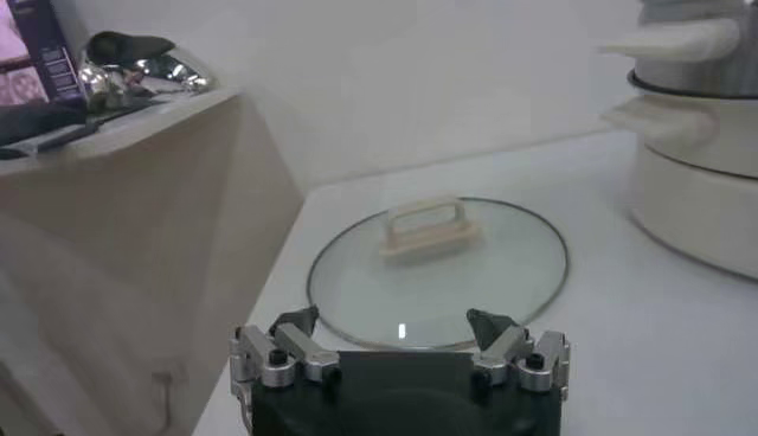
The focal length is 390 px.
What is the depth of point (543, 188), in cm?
52.7
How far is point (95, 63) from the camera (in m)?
0.569
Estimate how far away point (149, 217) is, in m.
0.764
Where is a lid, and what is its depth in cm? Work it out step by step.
Position in the image: (437, 267)
Opposite edges: (309, 272), (566, 272)
Span in pixels = 566 − 309 = 257 px
Actual span ≈ 27.4 cm
Depth = focal length × actual span / span in pixels = 390 × 27.4 / 257 = 41.6 cm
